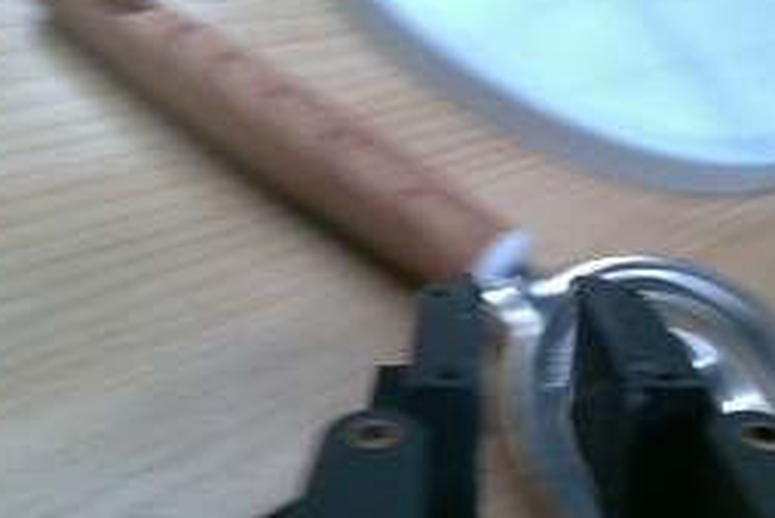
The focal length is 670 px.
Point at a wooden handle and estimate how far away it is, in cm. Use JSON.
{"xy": [353, 179], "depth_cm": 13.2}
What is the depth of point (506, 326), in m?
0.117
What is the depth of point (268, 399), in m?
0.119
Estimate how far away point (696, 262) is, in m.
0.174
